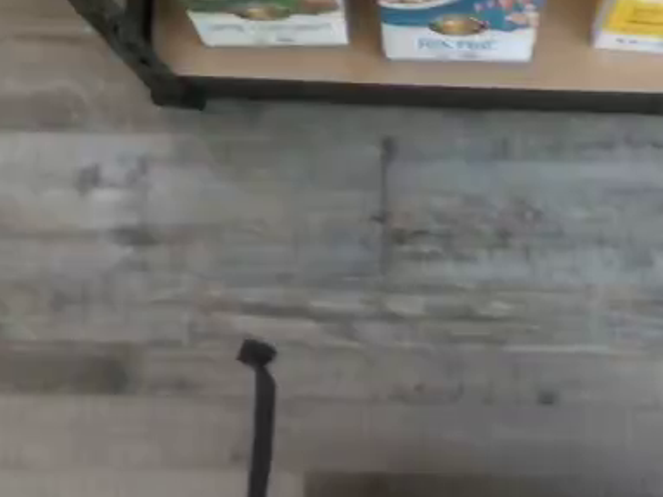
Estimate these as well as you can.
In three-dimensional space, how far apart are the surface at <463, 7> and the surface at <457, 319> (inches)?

The direct distance between the surface at <463, 7> and the surface at <457, 319> works out to 11.5 inches.

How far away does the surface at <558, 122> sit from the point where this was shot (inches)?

The distance between the camera and the surface at <558, 122> comes out to 38.4 inches.

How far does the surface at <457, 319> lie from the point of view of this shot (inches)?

Seen from the camera, the surface at <457, 319> lies at a depth of 37.7 inches.

